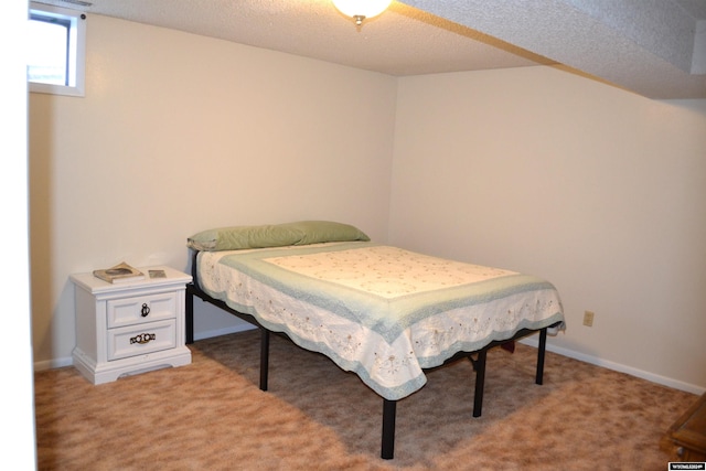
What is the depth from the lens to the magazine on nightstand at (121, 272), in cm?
330.9
